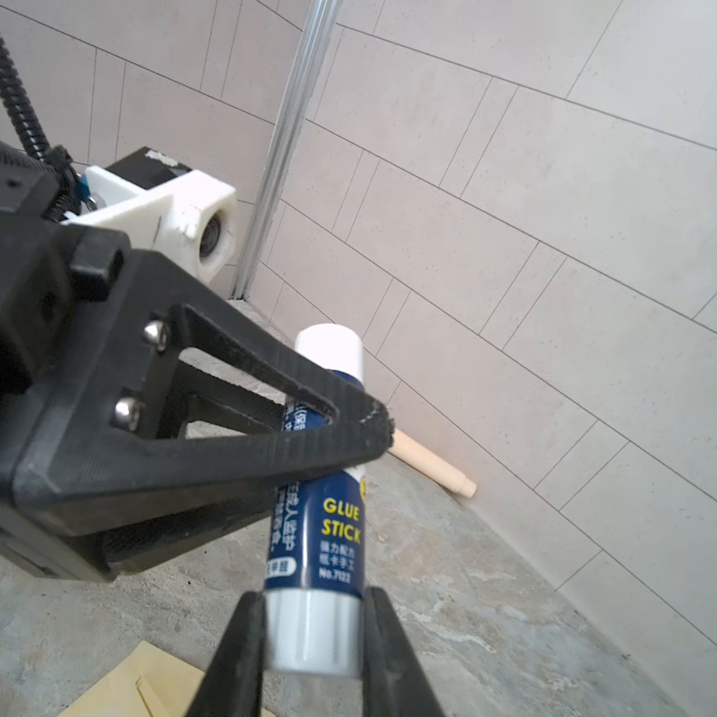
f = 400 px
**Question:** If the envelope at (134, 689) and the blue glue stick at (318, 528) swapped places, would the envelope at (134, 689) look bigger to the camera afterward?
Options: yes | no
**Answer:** yes

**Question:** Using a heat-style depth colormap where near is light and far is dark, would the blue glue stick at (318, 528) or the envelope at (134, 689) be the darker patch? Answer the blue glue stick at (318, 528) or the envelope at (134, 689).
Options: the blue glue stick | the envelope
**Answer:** the envelope

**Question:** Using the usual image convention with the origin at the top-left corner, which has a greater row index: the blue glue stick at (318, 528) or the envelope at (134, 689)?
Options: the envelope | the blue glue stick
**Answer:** the envelope

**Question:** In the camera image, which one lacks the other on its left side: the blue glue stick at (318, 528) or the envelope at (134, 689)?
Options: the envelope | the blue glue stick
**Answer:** the envelope

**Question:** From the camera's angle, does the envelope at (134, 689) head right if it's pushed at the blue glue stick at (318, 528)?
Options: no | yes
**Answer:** yes

